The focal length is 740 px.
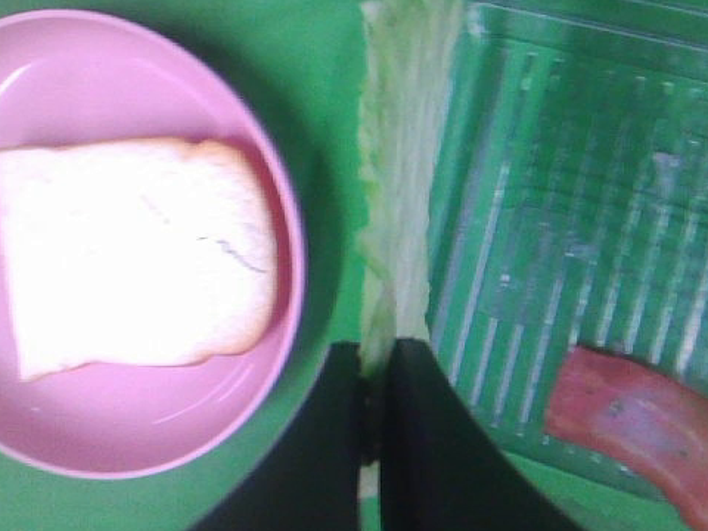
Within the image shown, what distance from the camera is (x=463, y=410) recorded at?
0.097m

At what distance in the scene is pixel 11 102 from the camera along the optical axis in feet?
1.136

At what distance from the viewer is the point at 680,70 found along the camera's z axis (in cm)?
28.6

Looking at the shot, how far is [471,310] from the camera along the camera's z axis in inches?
12.58

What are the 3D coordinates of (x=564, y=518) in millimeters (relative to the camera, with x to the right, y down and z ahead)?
(21, 25, 74)

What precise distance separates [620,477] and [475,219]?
123 mm

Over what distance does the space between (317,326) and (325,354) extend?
0.044 ft

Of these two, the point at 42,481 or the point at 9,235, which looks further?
the point at 42,481

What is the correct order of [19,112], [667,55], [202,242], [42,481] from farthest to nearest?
[42,481] > [19,112] > [202,242] > [667,55]

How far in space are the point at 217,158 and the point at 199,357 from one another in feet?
0.286

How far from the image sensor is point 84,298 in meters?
0.336

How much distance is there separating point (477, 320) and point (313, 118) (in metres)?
0.113

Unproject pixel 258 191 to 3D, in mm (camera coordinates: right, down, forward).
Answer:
(-40, -31, 306)

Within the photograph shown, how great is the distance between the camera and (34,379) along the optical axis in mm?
351

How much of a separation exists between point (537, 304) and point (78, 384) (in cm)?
21.5

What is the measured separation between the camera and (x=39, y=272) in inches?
13.35

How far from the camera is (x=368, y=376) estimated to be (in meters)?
0.106

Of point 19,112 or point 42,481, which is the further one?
point 42,481

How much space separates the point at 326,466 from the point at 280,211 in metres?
0.233

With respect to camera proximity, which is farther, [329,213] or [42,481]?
[42,481]

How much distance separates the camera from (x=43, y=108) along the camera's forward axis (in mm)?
343

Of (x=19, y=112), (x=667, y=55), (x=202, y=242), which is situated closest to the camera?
(x=667, y=55)

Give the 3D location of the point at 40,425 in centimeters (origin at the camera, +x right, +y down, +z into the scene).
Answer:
(-14.7, 7.4, 36.0)
